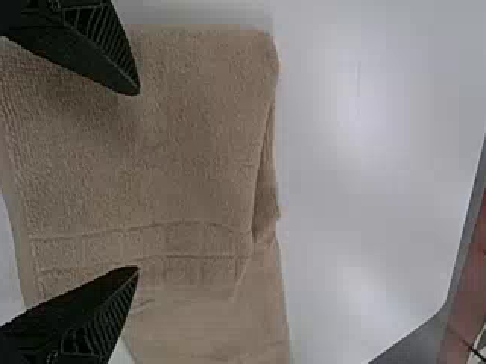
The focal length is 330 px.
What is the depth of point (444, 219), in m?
0.500
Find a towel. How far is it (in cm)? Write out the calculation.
Pixel: (137, 175)
Edge pixels: (6, 202), (275, 192)
Size in pixels = sqrt((275 - 6)^2 + (202 - 192)^2) = 269 px
True size ≈ 18.5 cm
Depth = focal length * true size / size in pixels = 330 * 18.5 / 269 = 22.7 cm
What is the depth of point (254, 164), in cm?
25.2
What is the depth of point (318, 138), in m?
0.303
